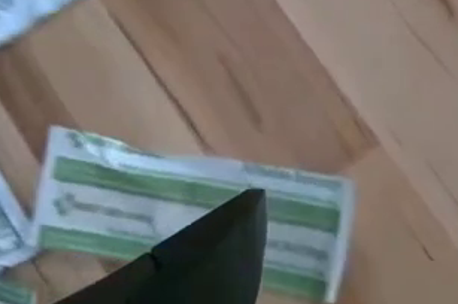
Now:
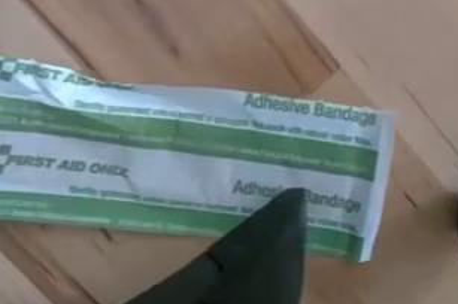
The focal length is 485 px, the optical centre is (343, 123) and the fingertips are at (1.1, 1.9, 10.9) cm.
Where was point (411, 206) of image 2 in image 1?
[427, 259]
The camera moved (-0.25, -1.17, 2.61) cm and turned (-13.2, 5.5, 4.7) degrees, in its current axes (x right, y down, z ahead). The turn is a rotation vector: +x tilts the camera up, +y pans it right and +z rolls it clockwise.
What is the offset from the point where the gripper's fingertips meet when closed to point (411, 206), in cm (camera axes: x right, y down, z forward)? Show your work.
In image 1: (427, 259)
Lens distortion: small
Without the rotation = (427, 259) rotated by (13.2, -5.5, -4.7) degrees = (383, 138)
Shift in y = 138 − 206 = -68 px
Pixels from centre = 138 − 123 = 15 px
Depth = (focal length × move down − pixels from centre × move ahead) ÷ shift = (485 × (-1.17) − 15 × 2.61) ÷ (-68) = (-567.45 − 39.15) ÷ (-68) = -606.6 ÷ (-68) = 8.9 cm
Right of the camera = (x − centre x) × depth ÷ focal length = (411 − 343) × 8.9 ÷ 485 = 1.2 cm
Down from the camera = (y − centre y) × depth ÷ focal length = (206 − 123) × 8.9 ÷ 485 = 1.5 cm
From the fingertips = (right, down, depth) − fingertips = (1.2, 1.5, 8.9) − (1.1, 1.9, 10.9) = (0.1, -0.4, -2.0) cm
Is that point where the fingertips would close? maybe
